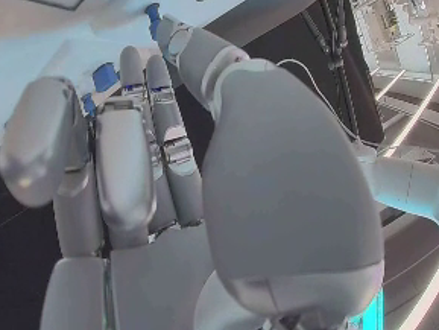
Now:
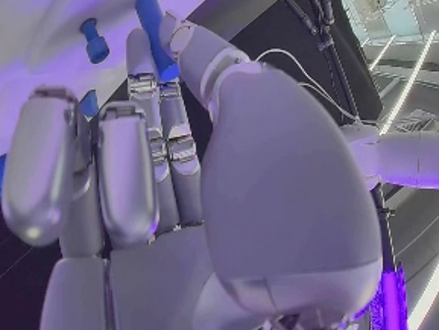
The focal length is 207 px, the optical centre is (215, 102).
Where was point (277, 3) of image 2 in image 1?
[294, 18]
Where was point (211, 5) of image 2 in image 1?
[237, 12]
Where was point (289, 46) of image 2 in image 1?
[303, 60]
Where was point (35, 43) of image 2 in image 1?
[110, 12]
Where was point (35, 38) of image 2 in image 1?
[112, 8]
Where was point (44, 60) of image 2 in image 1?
[110, 27]
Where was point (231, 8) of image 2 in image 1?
[256, 15]
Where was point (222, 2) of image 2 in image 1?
[250, 9]
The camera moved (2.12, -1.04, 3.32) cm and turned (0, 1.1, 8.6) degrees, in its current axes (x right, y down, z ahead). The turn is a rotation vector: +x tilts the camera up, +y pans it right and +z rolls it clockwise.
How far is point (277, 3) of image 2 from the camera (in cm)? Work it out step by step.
Same point in image 1: (294, 18)
Lens distortion: too large to triangulate
Depth ≈ 62.5 cm
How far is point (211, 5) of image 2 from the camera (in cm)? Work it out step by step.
Same point in image 1: (237, 12)
Lens distortion: too large to triangulate
Depth ≈ 25.8 cm
